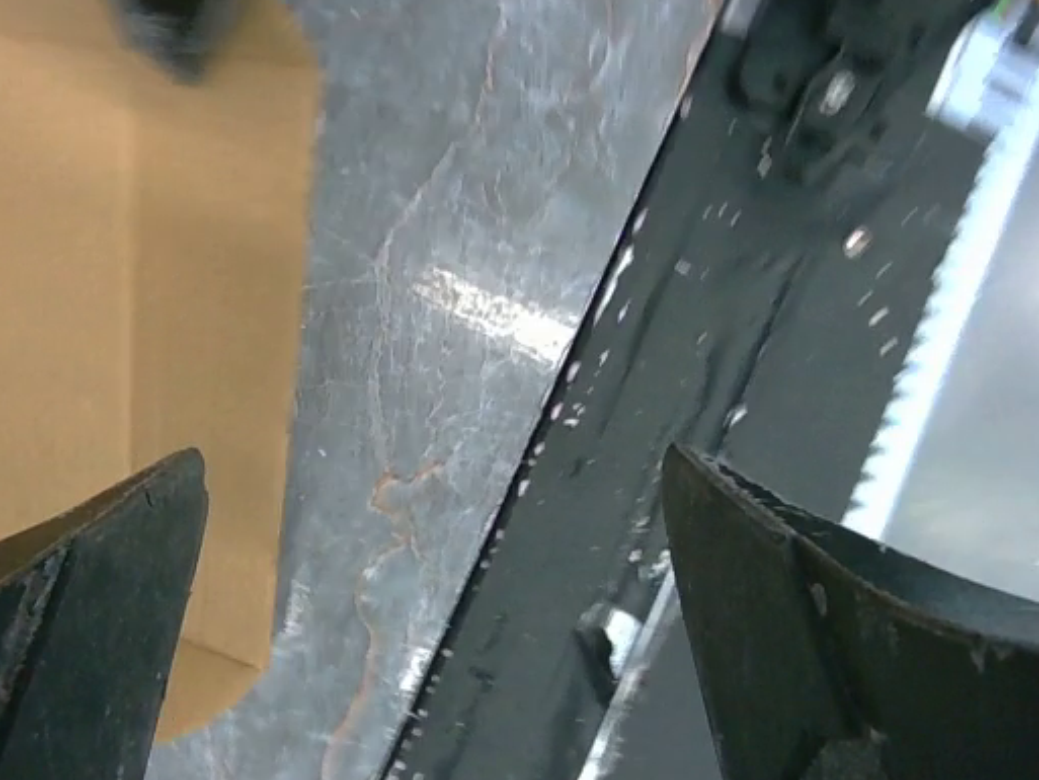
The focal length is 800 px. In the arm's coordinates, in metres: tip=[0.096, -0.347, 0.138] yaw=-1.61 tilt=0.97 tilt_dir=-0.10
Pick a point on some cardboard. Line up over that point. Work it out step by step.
Cardboard: pixel (47, 240)
Spot straight below the gripper: (407, 455)
Error right in the picture: about -0.104 m
Error up in the picture: about 0.063 m
Picture right, in the arm's axes = (cos(yaw), sin(yaw)) = (cos(-1.61), sin(-1.61)) = (-0.039, -0.999)
Picture up, in the arm's axes = (-sin(yaw), cos(yaw)) = (0.999, -0.039)
Move = error right * picture right + error up * picture up = -0.104 * (-0.039, -0.999) + 0.063 * (0.999, -0.039) = (0.067, 0.101) m
Target = tip + move = (0.096, -0.347) + (0.067, 0.101) = (0.163, -0.246) m
Length of the move = sqrt(0.067^2 + 0.101^2) = 0.121 m
Lined up before the move (within 0.02 m)? 0.121 >= 0.02, so no
